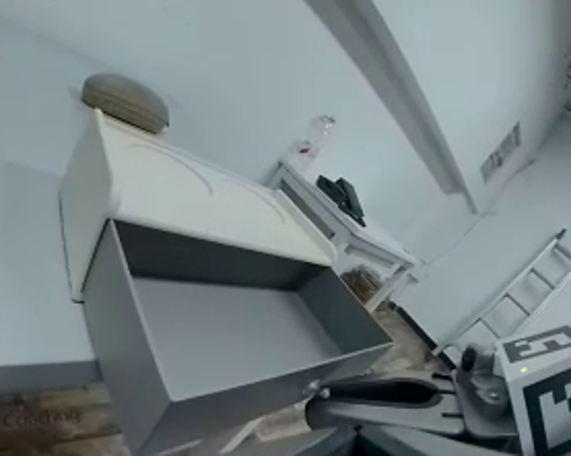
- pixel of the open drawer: x=221, y=335
